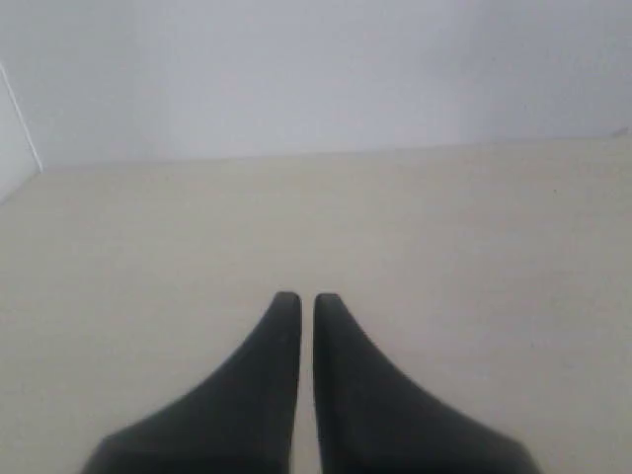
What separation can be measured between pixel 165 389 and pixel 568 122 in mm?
527

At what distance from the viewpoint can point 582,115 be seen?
0.577m

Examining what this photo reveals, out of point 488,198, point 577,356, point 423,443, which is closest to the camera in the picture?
point 423,443

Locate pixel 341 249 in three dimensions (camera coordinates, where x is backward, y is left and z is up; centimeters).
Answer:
(-43.4, -2.4, -3.1)

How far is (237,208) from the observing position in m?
0.508

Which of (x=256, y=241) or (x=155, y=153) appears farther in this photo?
(x=155, y=153)

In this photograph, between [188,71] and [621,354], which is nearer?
[621,354]

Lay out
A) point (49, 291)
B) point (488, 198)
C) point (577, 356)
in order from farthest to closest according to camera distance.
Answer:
point (488, 198) → point (49, 291) → point (577, 356)

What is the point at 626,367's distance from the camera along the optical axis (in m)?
0.310

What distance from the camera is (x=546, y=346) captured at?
1.077ft

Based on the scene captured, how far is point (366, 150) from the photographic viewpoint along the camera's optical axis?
593 mm

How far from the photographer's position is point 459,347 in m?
0.331

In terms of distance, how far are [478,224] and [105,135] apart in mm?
426

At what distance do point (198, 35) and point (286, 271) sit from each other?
10.77 inches

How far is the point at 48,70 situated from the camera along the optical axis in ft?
1.731

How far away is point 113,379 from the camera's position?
0.328m

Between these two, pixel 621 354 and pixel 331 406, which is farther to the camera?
pixel 621 354

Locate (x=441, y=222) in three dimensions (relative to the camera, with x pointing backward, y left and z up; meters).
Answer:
(-0.461, -0.121, -0.007)

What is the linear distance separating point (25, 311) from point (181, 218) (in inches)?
6.29

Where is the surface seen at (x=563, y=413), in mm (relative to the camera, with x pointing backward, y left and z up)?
(-285, -145, -115)

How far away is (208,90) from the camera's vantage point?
0.545 meters

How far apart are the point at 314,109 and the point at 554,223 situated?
10.98 inches

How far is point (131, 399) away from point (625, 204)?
45.9 centimetres
